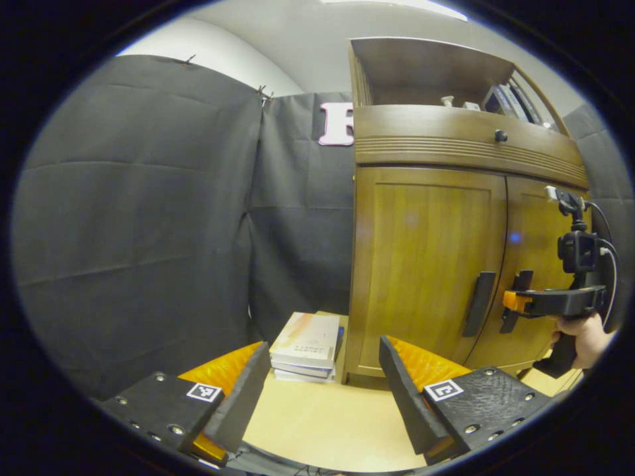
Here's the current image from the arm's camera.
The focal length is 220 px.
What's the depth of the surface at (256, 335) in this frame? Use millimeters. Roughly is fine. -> 1049 millimeters
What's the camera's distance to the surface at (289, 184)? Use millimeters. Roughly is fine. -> 1020 millimeters
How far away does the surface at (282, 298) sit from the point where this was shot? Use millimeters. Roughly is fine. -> 1051 millimeters
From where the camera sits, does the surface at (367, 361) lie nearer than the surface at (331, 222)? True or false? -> true
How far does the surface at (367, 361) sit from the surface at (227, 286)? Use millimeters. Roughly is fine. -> 713 millimeters
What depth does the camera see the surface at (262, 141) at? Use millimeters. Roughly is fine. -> 1035 millimeters
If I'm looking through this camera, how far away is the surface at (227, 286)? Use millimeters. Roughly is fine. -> 894 millimeters
